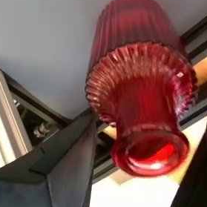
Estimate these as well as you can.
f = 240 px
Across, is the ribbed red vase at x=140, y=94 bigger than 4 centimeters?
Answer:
Yes
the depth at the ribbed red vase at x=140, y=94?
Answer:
Around 10.8 centimeters
